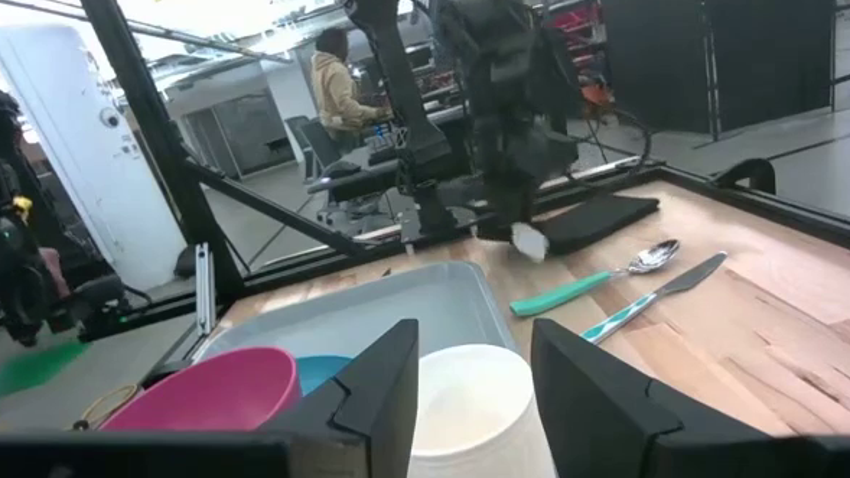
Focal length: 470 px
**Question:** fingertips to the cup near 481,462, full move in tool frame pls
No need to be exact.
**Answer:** In the gripper's frame, the offset from the fingertips to the cup near 481,462 is 1 centimetre to the right, 11 centimetres down and 7 centimetres forward.

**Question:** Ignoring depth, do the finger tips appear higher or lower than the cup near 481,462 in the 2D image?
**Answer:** The finger tips are higher in the 2D image.

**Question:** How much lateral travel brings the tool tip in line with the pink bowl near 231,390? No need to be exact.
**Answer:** Relative to the jaws, the side-to-side position of the pink bowl near 231,390 is 17 centimetres to the left.

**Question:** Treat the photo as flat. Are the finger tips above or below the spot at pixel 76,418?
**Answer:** The finger tips appear above the spot at pixel 76,418 in the photo.

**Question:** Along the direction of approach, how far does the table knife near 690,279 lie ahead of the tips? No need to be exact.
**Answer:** In the gripper's forward direction, the gap from the tips to the table knife near 690,279 measures 33 centimetres.

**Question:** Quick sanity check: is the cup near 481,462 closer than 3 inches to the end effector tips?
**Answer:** No

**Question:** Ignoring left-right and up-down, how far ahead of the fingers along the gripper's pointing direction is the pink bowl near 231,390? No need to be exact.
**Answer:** Looking down the gripper's axis, the fingertips are behind the pink bowl near 231,390 by 22 centimetres.

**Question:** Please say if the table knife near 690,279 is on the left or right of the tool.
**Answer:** Aligning the TCP with the table knife near 690,279 requires a shift to the right.

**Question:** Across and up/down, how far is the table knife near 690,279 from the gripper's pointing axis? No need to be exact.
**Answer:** In gripper coordinates, pointing the fingers straight at the table knife near 690,279 calls for a shift of 25 centimetres to the right and 13 centimetres down.

